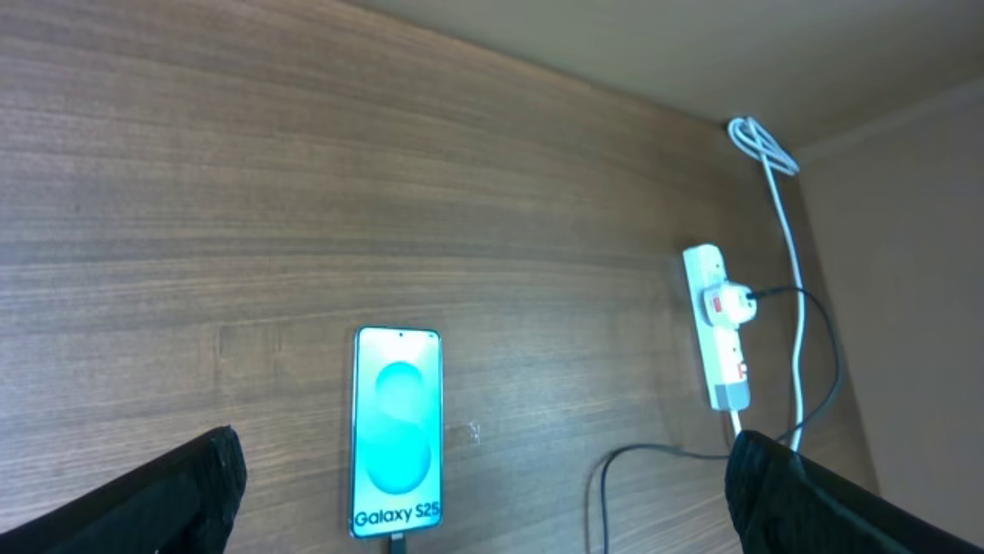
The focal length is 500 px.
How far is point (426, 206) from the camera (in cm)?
43.5
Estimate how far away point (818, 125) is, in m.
0.822
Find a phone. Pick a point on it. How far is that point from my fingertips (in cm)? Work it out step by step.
Where the fingertips would meet: at (487, 455), depth ≈ 9.5 cm
Phone: at (397, 417), depth ≈ 36.8 cm
Forward = object depth - fingertip depth = 36.8 - 9.5 = 27.3 cm
Right of the fingertips ≈ -7.0 cm
Down from the fingertips ≈ 6.9 cm
Straight-line distance = sqrt(forward^2 + right^2 + down^2) = sqrt(27.3^2 + (-7.0)^2 + 6.9^2) = 29.0 cm
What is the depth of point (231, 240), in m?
0.339
